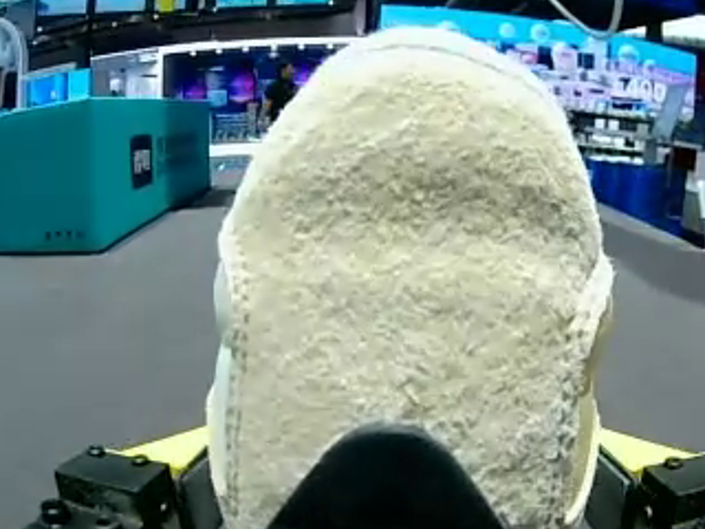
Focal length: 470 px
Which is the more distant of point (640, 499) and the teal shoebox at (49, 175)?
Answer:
The teal shoebox at (49, 175).
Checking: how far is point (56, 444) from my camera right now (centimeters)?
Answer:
15.0cm.
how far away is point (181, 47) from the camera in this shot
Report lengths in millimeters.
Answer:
4924mm.
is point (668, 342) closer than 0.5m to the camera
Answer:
Yes.
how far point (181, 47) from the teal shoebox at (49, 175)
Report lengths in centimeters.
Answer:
551.2cm.
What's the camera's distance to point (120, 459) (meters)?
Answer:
0.074m.
